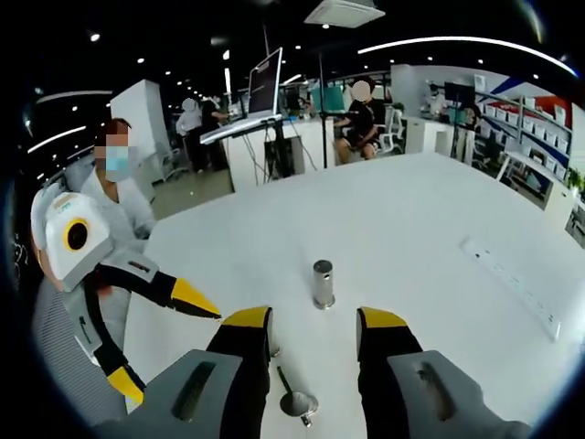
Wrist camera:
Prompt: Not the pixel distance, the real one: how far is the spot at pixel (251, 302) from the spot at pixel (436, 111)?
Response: 4.77 m

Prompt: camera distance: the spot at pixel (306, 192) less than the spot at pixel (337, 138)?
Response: Yes

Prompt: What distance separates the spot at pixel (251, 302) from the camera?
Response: 0.23 m

